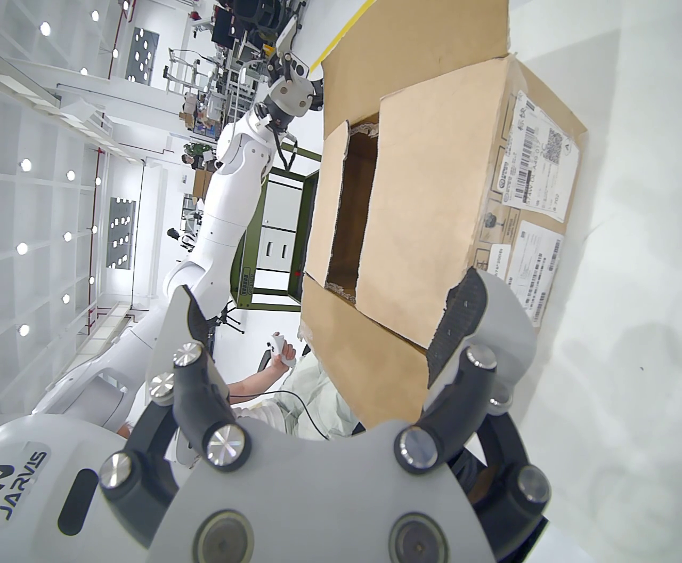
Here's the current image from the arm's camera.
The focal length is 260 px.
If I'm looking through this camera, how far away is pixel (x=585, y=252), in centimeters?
Approximately 24 centimeters.
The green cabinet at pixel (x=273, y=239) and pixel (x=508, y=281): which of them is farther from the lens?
My answer is the green cabinet at pixel (x=273, y=239).
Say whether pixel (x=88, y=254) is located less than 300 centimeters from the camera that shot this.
no
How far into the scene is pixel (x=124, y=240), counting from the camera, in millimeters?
I'd estimate 6099 millimeters.
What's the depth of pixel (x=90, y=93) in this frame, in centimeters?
It's about 452 centimeters away.
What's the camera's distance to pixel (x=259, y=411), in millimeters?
Estimated at 867 millimeters.
